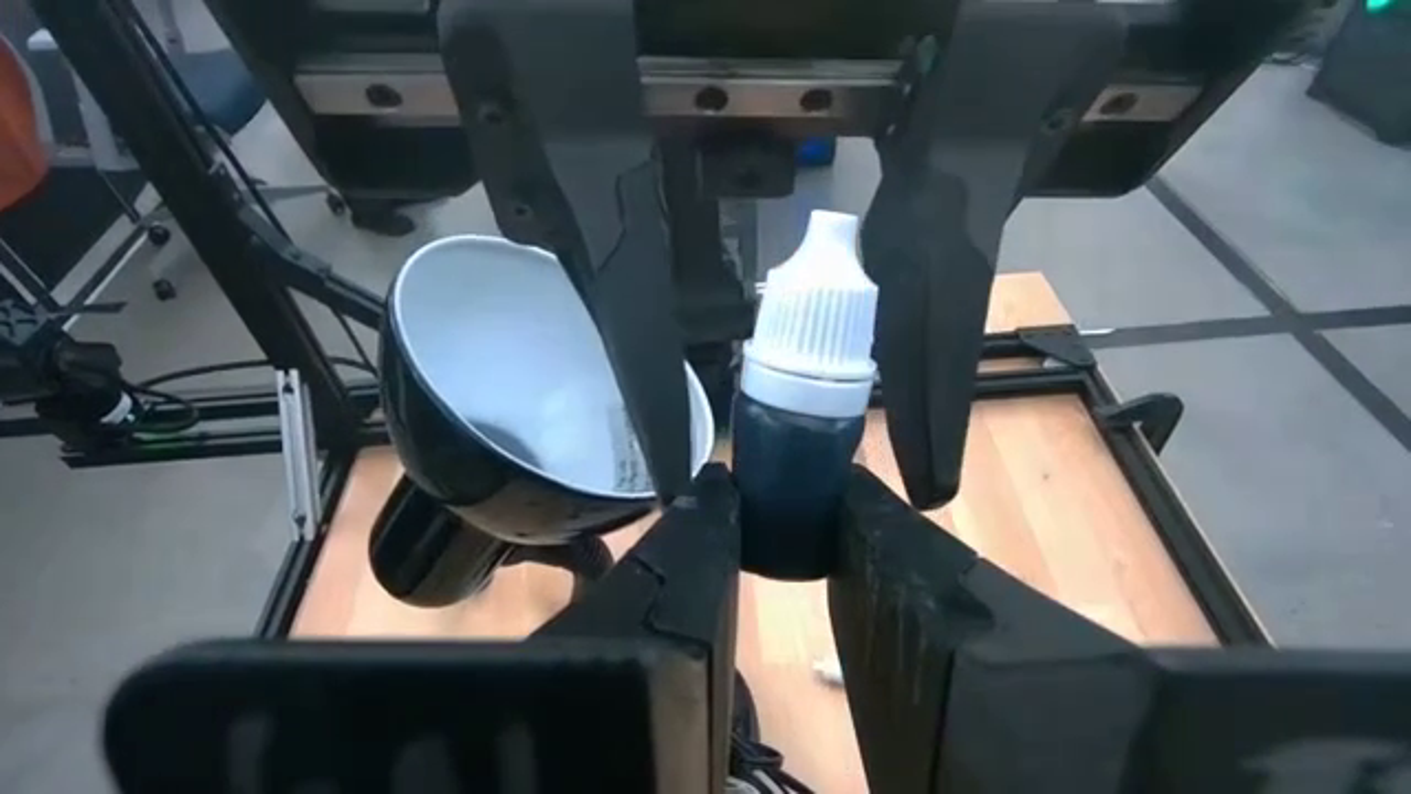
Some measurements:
Prompt: The white cap width (mm)? Roughly is fine. Tell me briefly.
Response: In reality, the white cap is 15 mm wide.

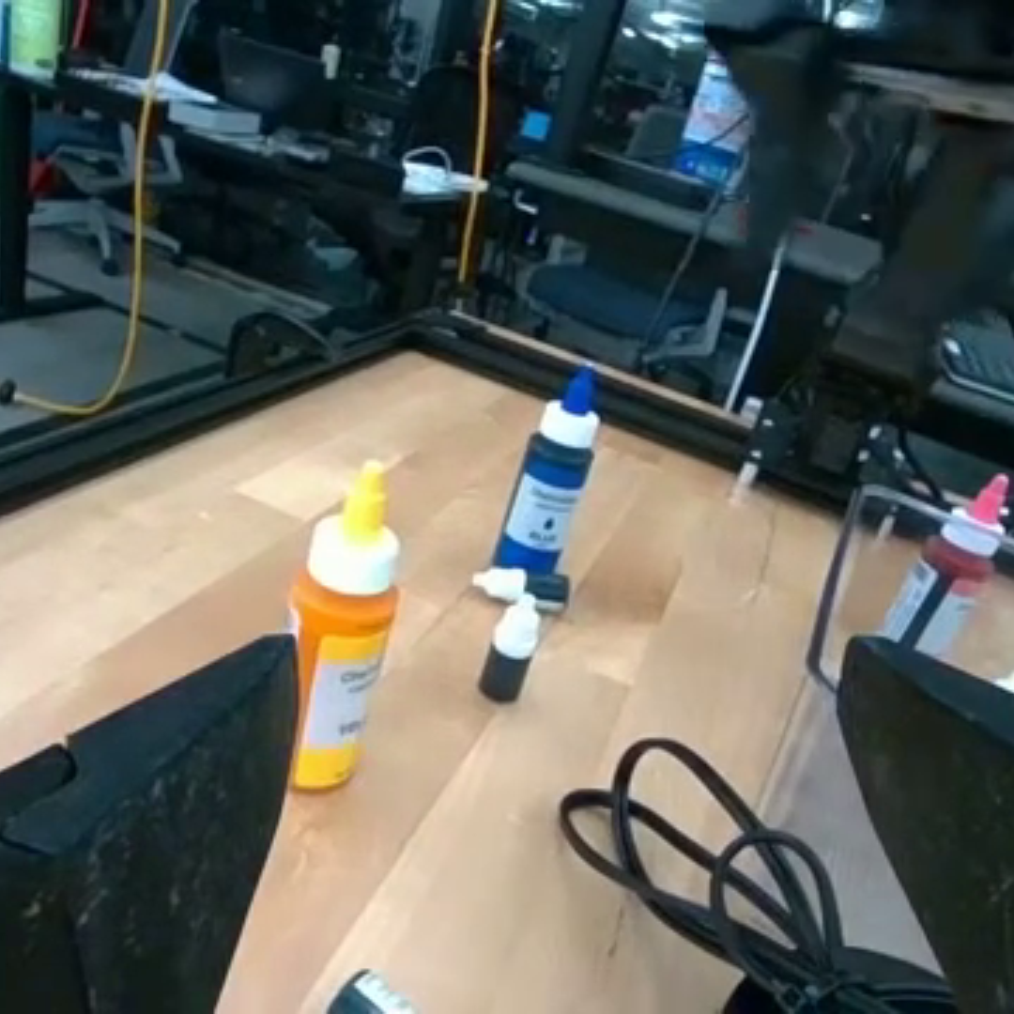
Prompt: The yellow-orange bottle located at (339, 601) width (mm)? Roughly is fine. Tell me briefly.
Response: In reality, the yellow-orange bottle located at (339, 601) is 31 mm wide.

